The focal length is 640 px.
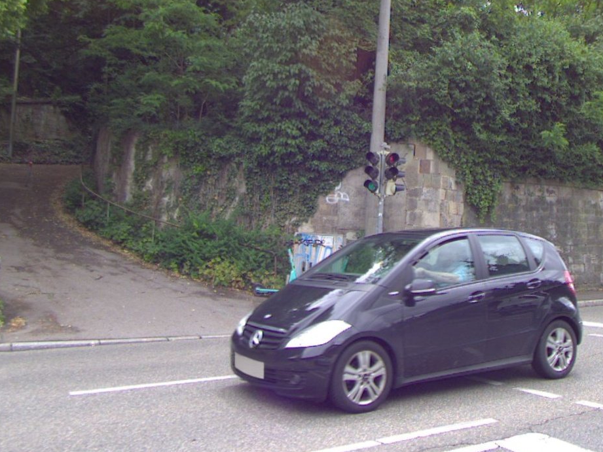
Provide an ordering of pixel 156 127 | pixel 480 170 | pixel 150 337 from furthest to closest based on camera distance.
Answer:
pixel 156 127
pixel 480 170
pixel 150 337

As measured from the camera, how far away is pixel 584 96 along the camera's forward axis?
15604 mm

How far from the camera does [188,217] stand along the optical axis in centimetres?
1544

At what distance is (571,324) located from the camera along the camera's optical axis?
22.7ft

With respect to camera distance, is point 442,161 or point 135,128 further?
point 135,128

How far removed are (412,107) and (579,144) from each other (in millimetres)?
5085

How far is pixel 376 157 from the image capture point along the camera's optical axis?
13629mm

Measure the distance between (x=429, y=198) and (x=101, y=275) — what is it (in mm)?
7419

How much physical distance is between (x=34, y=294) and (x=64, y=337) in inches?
100

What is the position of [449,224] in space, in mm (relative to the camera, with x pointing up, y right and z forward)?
(36, 3530, 15185)

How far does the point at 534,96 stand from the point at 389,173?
17.2ft

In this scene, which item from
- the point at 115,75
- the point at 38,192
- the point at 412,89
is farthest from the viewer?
the point at 38,192

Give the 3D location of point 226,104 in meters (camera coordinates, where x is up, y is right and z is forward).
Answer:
(3.55, -2.26, 19.61)

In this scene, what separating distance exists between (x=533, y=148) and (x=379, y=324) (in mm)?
12254

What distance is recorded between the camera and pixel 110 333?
9.48 metres

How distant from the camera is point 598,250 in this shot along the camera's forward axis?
18.5 m

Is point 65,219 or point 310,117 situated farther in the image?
point 65,219

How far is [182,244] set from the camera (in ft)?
49.6

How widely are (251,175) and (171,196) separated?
101 inches

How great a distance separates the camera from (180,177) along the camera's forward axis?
54.9 feet

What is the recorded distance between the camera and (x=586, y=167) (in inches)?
707

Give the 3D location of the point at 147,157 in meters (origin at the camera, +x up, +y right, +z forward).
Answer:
(1.76, -4.07, 17.32)

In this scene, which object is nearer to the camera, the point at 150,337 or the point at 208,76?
the point at 150,337
